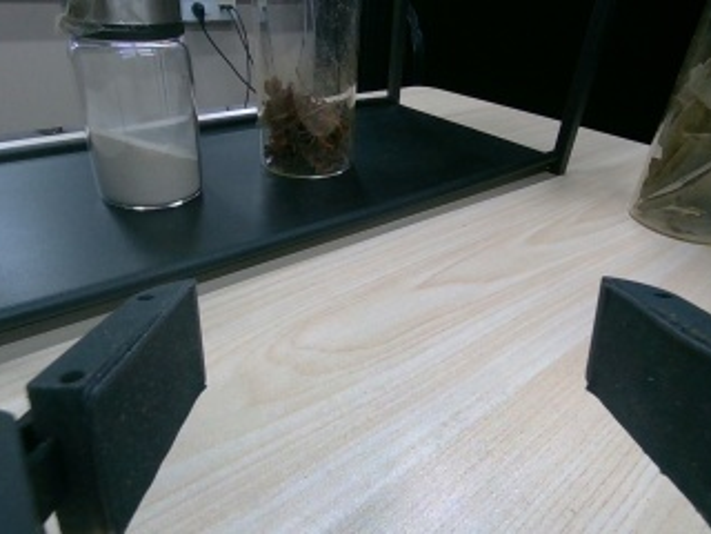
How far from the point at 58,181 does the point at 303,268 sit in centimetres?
17.3

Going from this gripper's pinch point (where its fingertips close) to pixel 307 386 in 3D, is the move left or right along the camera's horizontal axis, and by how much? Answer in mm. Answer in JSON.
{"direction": "left", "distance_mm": 28}

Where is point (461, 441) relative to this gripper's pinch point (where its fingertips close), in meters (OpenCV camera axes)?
(0.024, 0.051, 0.045)

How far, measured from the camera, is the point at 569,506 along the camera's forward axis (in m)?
0.140

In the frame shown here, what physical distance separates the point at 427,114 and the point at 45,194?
339 millimetres

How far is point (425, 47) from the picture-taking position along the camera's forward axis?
138.2 centimetres

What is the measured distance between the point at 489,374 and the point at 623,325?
10.2 centimetres

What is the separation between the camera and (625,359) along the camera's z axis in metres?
0.086

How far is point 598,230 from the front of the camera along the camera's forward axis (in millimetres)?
298

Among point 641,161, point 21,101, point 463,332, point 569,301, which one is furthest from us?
point 21,101

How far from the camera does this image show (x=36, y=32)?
125.2 cm

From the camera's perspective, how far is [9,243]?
22.9 centimetres

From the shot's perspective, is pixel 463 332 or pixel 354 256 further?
pixel 354 256

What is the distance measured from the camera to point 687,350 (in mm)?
72

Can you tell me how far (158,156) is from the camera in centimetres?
25.4

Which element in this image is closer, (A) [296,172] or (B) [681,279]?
(B) [681,279]

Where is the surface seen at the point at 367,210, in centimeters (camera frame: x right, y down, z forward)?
(0.7, -3.2, 27.4)

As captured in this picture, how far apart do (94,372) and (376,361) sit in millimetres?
132

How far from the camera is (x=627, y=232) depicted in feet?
0.973

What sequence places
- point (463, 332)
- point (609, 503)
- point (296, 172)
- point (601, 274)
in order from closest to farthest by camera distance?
1. point (609, 503)
2. point (463, 332)
3. point (601, 274)
4. point (296, 172)

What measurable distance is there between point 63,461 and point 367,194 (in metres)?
0.255

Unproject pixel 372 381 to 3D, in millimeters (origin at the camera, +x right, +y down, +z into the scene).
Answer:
(6, 42, 178)

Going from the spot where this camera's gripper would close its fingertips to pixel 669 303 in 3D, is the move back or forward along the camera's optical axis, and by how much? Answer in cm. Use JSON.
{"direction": "back", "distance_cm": 3.1}

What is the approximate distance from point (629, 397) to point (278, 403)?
11.3 cm

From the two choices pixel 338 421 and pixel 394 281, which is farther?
pixel 394 281

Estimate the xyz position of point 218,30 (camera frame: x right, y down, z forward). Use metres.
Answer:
(-0.431, -0.748, 1.509)

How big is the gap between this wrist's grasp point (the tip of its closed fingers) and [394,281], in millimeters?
124
